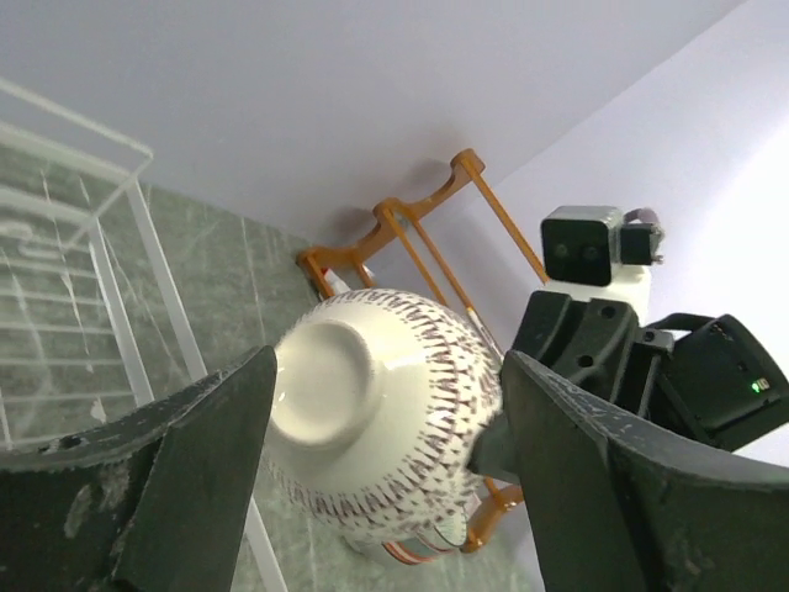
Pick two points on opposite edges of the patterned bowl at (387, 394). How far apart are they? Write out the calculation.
Real span ~ 10.1 cm
Edge pixels: (369, 541), (398, 291)
Span in the image = sqrt((398 - 369)**2 + (541 - 291)**2) = 252 px
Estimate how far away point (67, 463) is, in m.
0.063
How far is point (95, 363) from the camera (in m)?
0.382
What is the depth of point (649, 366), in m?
0.242
